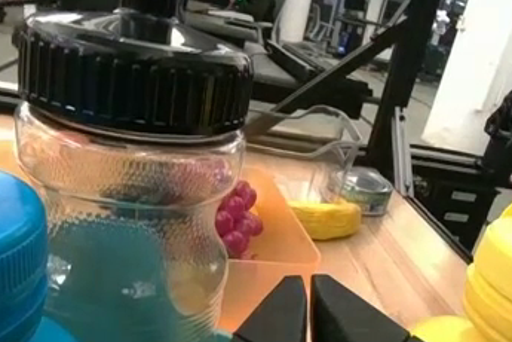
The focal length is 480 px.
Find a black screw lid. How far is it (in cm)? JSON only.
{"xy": [120, 70], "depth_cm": 11.8}
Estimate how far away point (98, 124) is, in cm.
12.3
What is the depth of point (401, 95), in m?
0.771
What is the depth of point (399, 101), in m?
0.776
